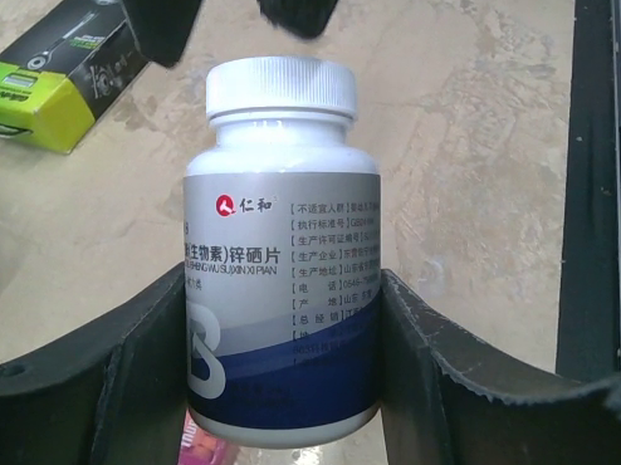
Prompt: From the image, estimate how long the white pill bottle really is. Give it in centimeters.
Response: Approx. 8.6 cm.

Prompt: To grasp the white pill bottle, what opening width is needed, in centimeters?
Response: Approx. 4.6 cm.

